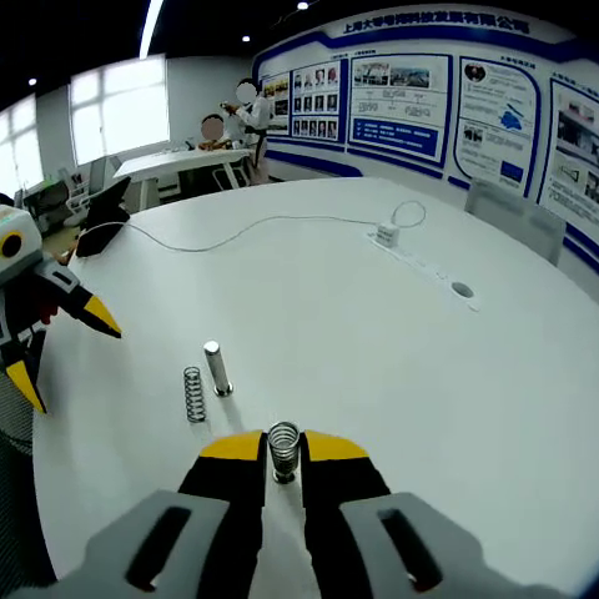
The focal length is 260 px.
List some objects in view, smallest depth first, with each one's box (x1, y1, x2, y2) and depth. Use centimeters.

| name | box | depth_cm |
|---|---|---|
| silver metal pin | [203, 341, 233, 397] | 21.4 |
| white power adapter | [376, 222, 399, 248] | 43.1 |
| white table | [114, 149, 251, 211] | 159.8 |
| gray mesh chair | [212, 166, 250, 191] | 211.5 |

